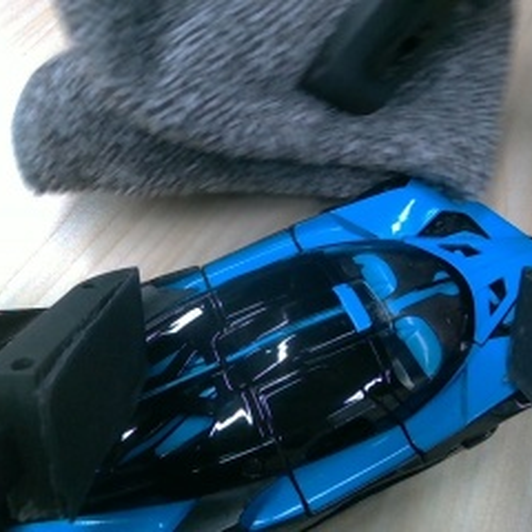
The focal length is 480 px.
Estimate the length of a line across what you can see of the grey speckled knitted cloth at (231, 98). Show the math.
True size: about 13.3 cm
Edge pixels: (21, 98), (499, 98)
Size in the image = 499 - 21 = 478 px
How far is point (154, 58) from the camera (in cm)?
11.4
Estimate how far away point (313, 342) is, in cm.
9.3
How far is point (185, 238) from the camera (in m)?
0.153
